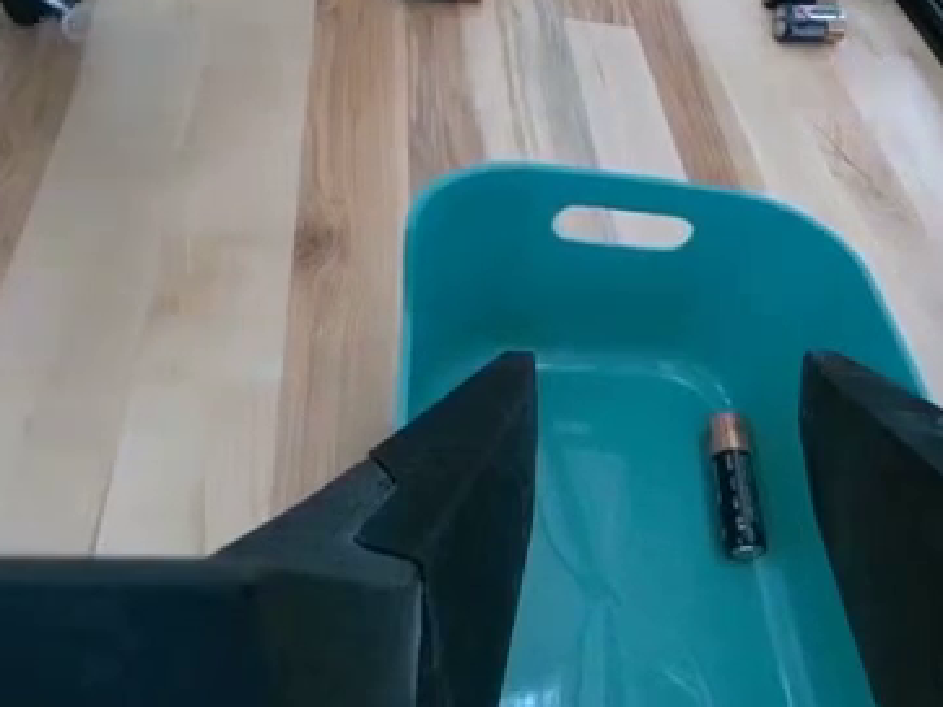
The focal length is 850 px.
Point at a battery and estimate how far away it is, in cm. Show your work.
Pixel: (726, 435)
Edge pixels: (723, 415), (746, 561)
Apparent size = √((746 − 723)² + (561 − 415)²) = 148 px
Real size ≈ 4.9 cm
Depth = focal length × real size ÷ apparent size = 850 × 4.9 ÷ 148 = 28.1 cm
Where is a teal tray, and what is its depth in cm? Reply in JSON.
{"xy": [668, 334], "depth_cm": 30.8}
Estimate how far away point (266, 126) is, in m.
0.350
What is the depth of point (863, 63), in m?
0.535
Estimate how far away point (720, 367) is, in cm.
31.0
